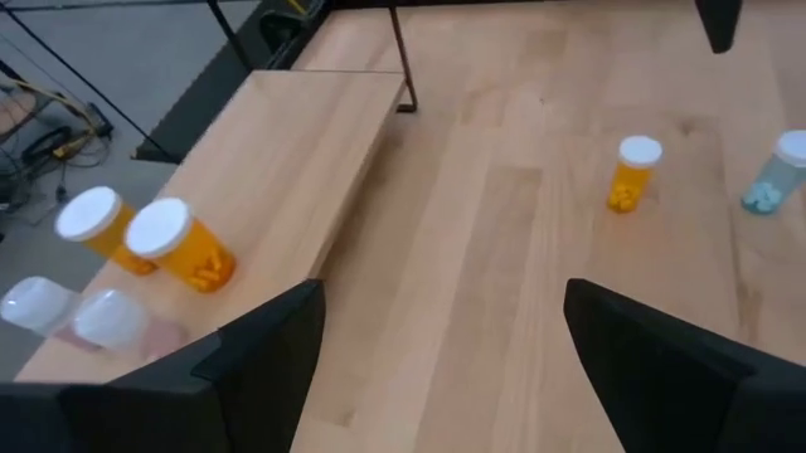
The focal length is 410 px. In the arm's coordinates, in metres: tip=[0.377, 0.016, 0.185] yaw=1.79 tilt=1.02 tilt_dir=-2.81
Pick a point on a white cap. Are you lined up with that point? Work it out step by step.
White cap: at (160, 224)
Where the gripper would land if lowered vertically: (475, 441)
Offset right in the image ≈ -0.191 m
Offset up in the image ≈ 0.115 m
Image right, in the arm's axes = (cos(yaw), sin(yaw)) = (cos(1.79), sin(1.79)) = (-0.217, 0.976)
Image up, in the arm's axes = (-sin(yaw), cos(yaw)) = (-0.976, -0.217)
Move = offset right × image right + offset up × image up = -0.191 × (-0.217, 0.976) + 0.115 × (-0.976, -0.217) = (-0.071, -0.211) m
Goal = tip + move = (0.377, 0.016) + (-0.071, -0.211) = (0.306, -0.195) m
Length of the move = √((-0.071)² + (-0.211)²) = 0.223 m
Lined up (within 0.02 m)? 0.223 ≥ 0.02, so no
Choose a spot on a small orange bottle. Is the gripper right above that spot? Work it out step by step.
Small orange bottle: at (639, 150)
Where the gripper would land if lowered vertically: (475, 441)
Offset right in the image ≈ 0.132 m
Offset up in the image ≈ 0.165 m
Image right, in the arm's axes = (cos(yaw), sin(yaw)) = (cos(1.79), sin(1.79)) = (-0.217, 0.976)
Image up, in the arm's axes = (-sin(yaw), cos(yaw)) = (-0.976, -0.217)
Move = offset right × image right + offset up × image up = 0.132 × (-0.217, 0.976) + 0.165 × (-0.976, -0.217) = (-0.190, 0.093) m
Goal = tip + move = (0.377, 0.016) + (-0.190, 0.093) = (0.187, 0.109) m
Length of the move = √((-0.190)² + 0.093²) = 0.212 m
Lined up (within 0.02 m)? 0.212 ≥ 0.02, so no
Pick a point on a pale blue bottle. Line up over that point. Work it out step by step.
Pale blue bottle: at (782, 176)
Where the gripper would land if lowered vertically: (475, 441)
Offset right in the image ≈ 0.221 m
Offset up in the image ≈ 0.143 m
Image right, in the arm's axes = (cos(yaw), sin(yaw)) = (cos(1.79), sin(1.79)) = (-0.217, 0.976)
Image up, in the arm's axes = (-sin(yaw), cos(yaw)) = (-0.976, -0.217)
Move = offset right × image right + offset up × image up = 0.221 × (-0.217, 0.976) + 0.143 × (-0.976, -0.217) = (-0.188, 0.185) m
Goal = tip + move = (0.377, 0.016) + (-0.188, 0.185) = (0.189, 0.201) m
Length of the move = √((-0.188)² + 0.185²) = 0.264 m
Lined up before moving (within 0.02 m)? 0.264 ≥ 0.02, so no
